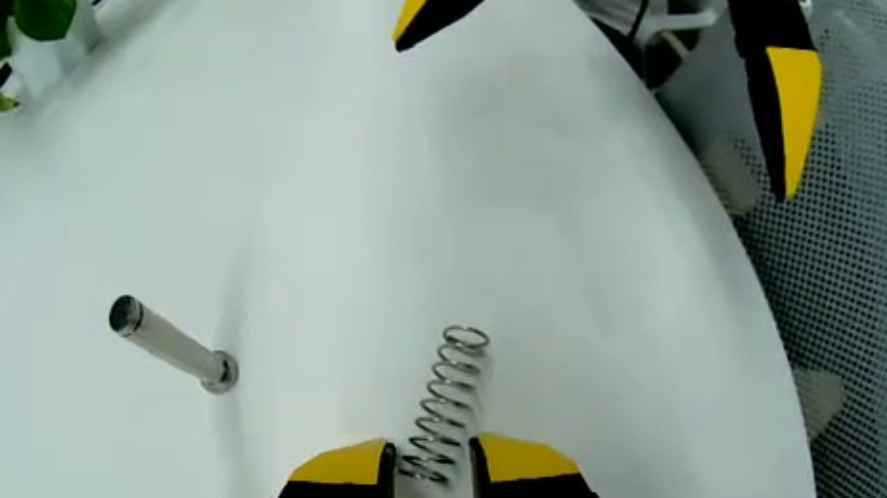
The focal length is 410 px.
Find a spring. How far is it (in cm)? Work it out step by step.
Location: (451, 405)
Edges: (426, 397), (475, 414)
Span in pixels = √((475 - 426)² + (414 - 397)²) = 52 px
Real span ≈ 1.8 cm
Depth = focal length × real span / span in pixels = 410 × 1.8 / 52 = 14.2 cm
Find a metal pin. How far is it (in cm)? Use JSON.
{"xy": [131, 318], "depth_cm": 9.0}
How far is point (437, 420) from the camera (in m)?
0.129
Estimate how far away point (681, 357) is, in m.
0.133
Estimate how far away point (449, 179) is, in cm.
18.3
